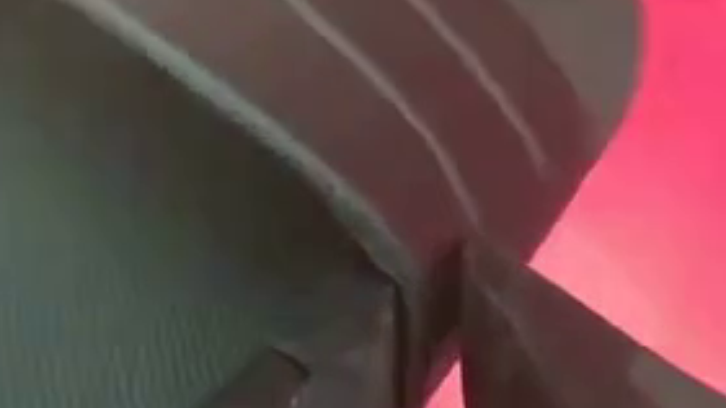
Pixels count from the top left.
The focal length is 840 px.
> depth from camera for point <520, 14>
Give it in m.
The distance from the camera to point <520, 14> is 0.133 metres.
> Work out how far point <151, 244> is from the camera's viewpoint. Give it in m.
Along the camera's viewing axis, point <151, 244> is 0.109 metres out.
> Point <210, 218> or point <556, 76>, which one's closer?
Of point <556, 76> and point <210, 218>, the one in front from the camera's view is point <210, 218>.
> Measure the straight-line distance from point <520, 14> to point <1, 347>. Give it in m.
The 3D distance between point <520, 14> and point <1, 347> comes to 0.090 metres.
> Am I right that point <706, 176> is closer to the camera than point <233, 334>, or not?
nope
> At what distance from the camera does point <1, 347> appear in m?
By my estimate, point <1, 347> is 0.101 metres from the camera.
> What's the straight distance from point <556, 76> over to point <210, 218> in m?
Point <556, 76> and point <210, 218> are 0.061 metres apart.
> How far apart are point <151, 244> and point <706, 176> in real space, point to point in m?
Point <151, 244> and point <706, 176> sit about 0.150 metres from each other.
